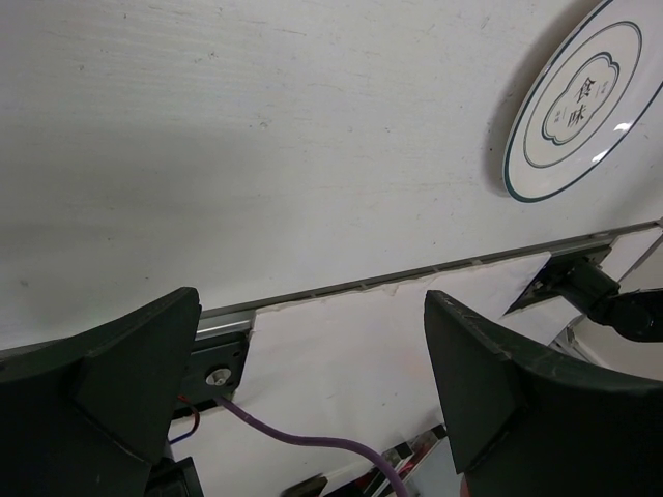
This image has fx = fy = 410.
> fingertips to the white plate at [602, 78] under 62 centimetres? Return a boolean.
true
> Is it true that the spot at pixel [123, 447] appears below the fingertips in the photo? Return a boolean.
true
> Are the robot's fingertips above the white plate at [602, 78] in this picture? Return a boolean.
false
